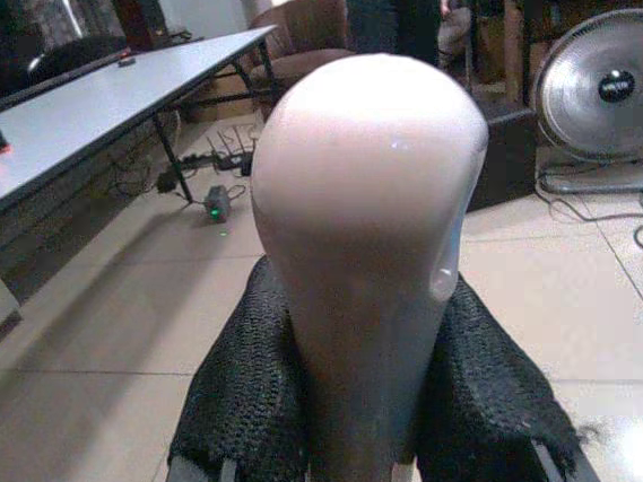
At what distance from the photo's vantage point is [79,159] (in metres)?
0.716

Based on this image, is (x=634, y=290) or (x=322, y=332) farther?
(x=634, y=290)

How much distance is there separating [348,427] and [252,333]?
0.063ft

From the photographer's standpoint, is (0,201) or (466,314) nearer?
(466,314)

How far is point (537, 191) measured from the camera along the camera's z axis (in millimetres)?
1469

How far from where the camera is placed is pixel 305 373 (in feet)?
0.207

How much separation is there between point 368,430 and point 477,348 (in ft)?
0.063

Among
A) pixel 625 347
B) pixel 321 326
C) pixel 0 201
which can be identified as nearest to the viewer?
pixel 321 326

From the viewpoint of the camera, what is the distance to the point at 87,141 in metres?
0.731

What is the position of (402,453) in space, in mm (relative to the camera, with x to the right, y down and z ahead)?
(13, 34, 73)

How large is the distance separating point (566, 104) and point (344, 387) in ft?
5.057

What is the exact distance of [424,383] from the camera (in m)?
0.065

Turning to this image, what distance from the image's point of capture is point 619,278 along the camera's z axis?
1098 millimetres

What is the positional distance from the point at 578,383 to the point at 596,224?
54.8cm

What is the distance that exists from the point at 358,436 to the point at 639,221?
1449mm

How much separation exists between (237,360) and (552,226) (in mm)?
1414

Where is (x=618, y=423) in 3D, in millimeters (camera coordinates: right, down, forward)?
(532, 328, 837)

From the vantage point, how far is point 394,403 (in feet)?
0.207

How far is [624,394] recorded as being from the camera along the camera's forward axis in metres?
0.877

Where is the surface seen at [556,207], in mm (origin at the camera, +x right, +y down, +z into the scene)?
(696, -100, 1375)

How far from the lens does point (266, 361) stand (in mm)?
61

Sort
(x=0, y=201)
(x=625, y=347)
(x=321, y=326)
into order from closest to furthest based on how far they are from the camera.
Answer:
(x=321, y=326) < (x=0, y=201) < (x=625, y=347)

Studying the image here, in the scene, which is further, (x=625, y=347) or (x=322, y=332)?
(x=625, y=347)
